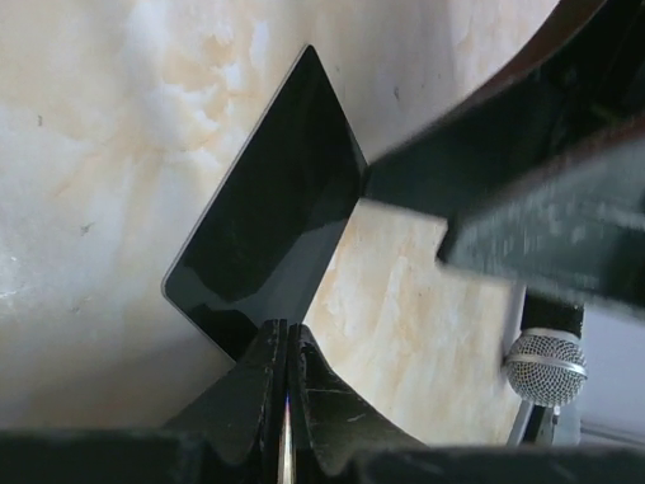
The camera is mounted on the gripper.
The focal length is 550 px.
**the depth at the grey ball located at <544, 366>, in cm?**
approx. 36.6 cm

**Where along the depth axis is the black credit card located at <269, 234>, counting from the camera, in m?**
approx. 0.150 m

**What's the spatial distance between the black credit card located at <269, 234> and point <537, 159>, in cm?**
approx. 9.7 cm

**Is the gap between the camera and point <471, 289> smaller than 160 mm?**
nope

